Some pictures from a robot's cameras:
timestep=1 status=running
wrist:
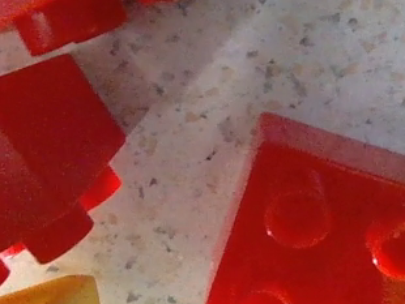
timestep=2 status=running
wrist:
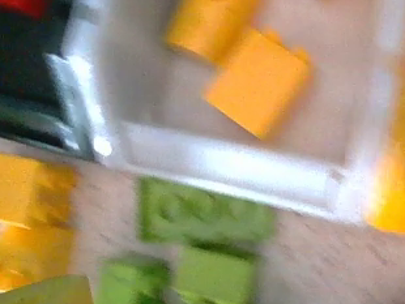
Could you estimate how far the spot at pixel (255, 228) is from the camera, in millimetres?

Approximately 239 mm.

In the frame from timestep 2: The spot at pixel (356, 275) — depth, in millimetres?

Approximately 233 mm.

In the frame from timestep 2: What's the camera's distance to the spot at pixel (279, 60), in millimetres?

Approximately 217 mm.

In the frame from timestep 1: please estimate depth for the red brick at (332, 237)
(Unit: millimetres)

Approximately 77 mm.

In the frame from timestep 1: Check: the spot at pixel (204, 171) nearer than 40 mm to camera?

No.

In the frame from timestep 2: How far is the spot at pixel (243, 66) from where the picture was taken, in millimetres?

Approximately 221 mm.

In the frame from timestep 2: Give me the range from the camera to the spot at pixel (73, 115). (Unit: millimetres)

Approximately 221 mm.

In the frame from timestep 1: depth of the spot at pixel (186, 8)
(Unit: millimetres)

Approximately 87 mm.

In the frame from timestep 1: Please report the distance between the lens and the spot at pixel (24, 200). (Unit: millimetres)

Approximately 67 mm.

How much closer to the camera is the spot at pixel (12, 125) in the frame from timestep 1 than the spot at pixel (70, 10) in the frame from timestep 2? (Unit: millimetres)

131 mm.

